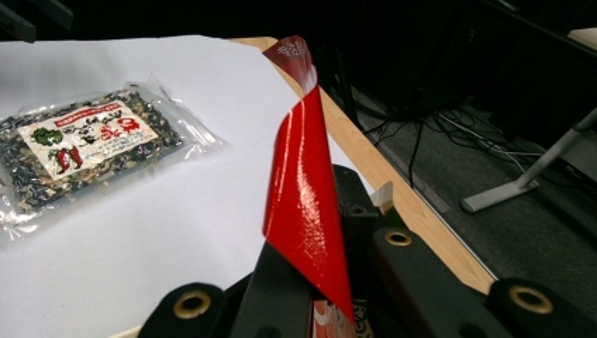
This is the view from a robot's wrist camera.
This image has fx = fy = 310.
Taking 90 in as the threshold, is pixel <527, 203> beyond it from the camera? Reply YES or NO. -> NO
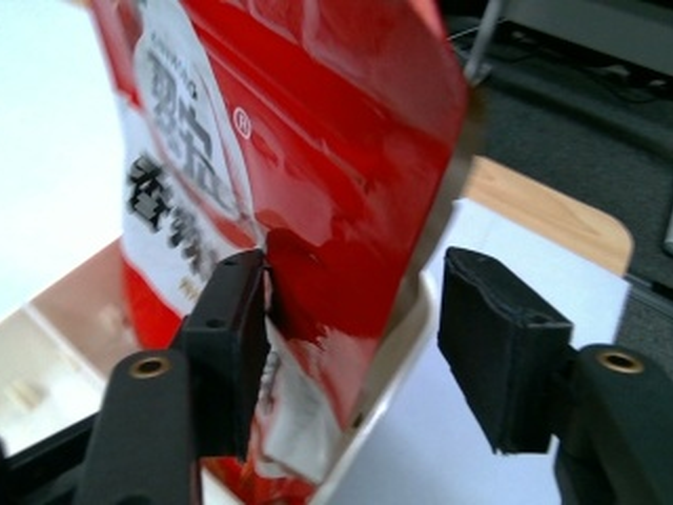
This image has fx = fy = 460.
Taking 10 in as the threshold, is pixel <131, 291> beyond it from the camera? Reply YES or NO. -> NO
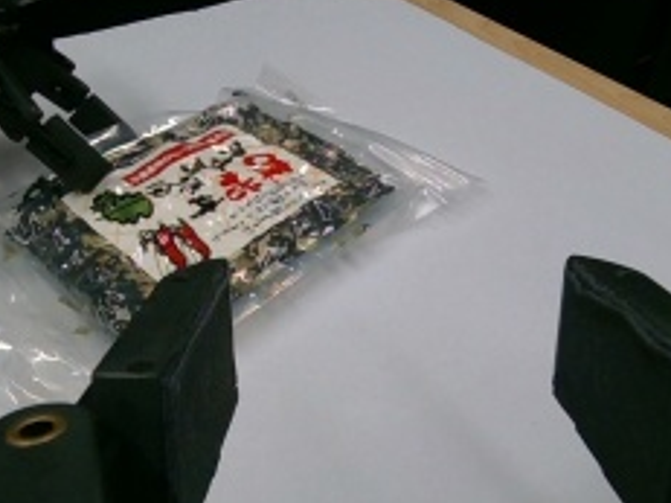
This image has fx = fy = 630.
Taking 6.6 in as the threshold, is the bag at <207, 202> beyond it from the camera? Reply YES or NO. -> YES
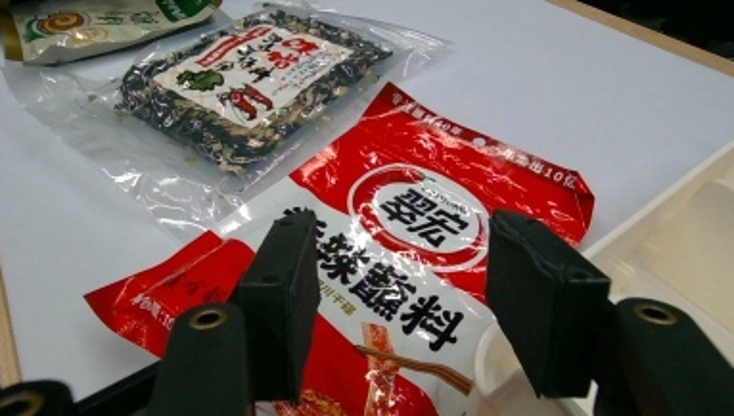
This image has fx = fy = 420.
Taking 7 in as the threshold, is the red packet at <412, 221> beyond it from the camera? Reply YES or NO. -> YES
